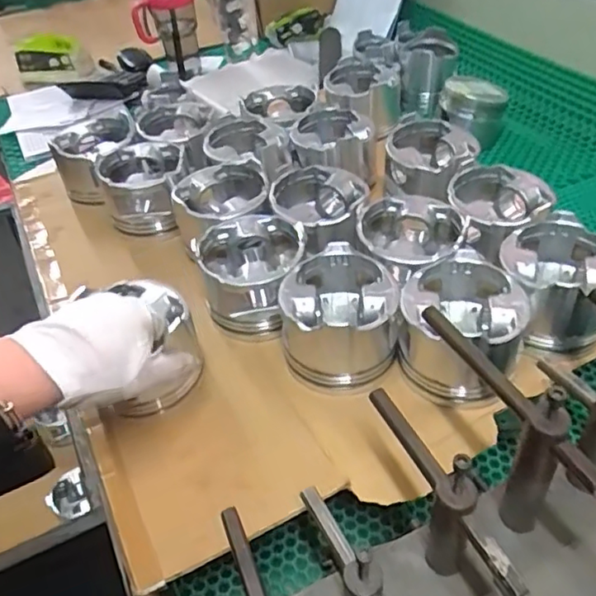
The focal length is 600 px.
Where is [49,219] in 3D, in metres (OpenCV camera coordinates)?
(-0.312, -0.098, 0.751)

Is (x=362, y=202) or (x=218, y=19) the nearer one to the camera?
(x=362, y=202)

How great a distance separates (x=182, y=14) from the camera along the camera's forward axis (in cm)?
123.8

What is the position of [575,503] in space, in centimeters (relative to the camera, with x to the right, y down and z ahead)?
(19.1, 14.1, 41.1)

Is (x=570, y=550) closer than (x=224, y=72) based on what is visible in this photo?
Yes

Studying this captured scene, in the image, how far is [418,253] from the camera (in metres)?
0.544

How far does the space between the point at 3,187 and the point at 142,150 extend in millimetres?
1138

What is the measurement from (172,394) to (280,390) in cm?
9.2

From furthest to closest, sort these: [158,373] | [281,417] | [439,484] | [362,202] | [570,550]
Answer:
[362,202] → [281,417] → [158,373] → [570,550] → [439,484]

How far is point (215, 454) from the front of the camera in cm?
48.3

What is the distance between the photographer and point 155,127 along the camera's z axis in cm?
78.7

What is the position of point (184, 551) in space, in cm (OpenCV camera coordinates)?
(-8.0, 17.9, 42.2)

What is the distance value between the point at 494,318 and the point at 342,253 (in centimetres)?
14.4

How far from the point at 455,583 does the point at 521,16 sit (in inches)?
56.25

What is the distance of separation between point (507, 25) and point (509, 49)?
439 millimetres

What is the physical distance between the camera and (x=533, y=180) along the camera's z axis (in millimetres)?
616

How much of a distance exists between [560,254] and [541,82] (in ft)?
1.944

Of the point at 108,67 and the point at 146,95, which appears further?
the point at 108,67

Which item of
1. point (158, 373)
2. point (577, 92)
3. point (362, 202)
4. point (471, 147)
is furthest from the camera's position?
point (577, 92)

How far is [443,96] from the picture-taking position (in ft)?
3.290

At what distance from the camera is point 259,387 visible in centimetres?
52.7

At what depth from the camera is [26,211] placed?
77.9cm

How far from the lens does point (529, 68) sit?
1047mm
